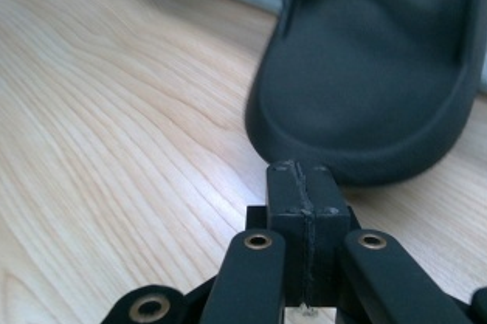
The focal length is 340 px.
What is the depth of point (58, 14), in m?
0.295
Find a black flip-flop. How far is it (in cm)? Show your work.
Position in the image: (363, 93)
Edge pixels: (253, 85), (476, 85)
Span in the image = 476 - 253 = 223 px
Real span: about 8.4 cm
Depth = focal length * real span / span in the image = 340 * 8.4 / 223 = 12.8 cm
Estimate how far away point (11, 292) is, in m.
0.155
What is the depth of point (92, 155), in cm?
19.5
